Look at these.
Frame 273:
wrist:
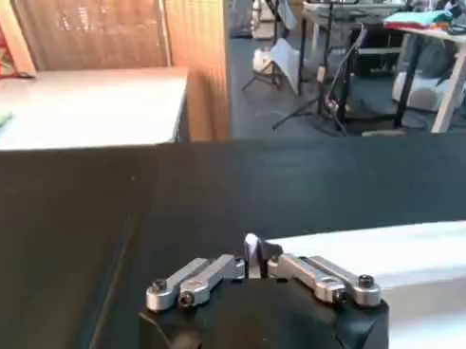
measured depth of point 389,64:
12.5 feet.
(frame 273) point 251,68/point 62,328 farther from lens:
Point 251,68.
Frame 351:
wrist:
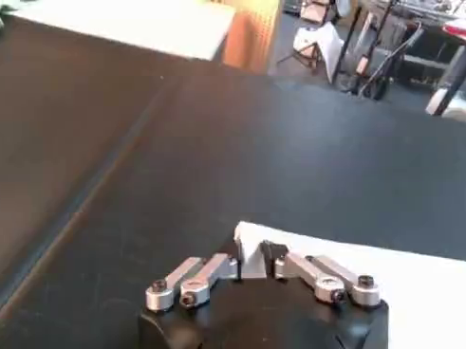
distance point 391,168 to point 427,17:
7.8 feet.
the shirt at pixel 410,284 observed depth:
0.7 feet.
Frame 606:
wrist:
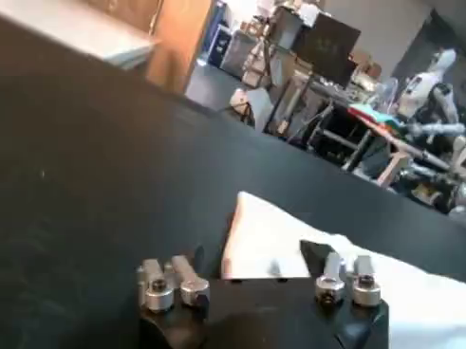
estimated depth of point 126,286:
0.6 feet.
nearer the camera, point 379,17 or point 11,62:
Point 11,62.
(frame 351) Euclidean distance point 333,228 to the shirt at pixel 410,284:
0.2 feet.
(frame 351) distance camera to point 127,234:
0.7 feet.
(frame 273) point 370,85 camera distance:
11.2 feet.
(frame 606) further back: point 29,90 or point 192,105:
Point 192,105.
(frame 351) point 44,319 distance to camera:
0.6 feet.
